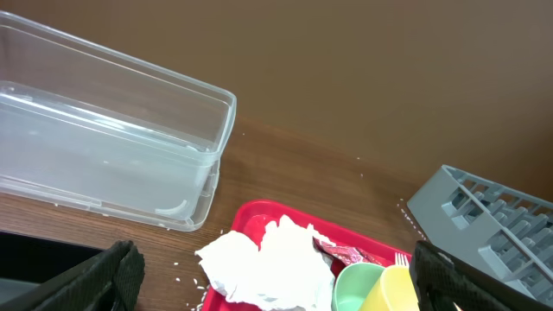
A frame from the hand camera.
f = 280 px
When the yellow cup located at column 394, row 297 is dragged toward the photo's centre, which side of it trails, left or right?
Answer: Right.
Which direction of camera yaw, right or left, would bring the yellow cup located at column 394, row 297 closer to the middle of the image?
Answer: Right.
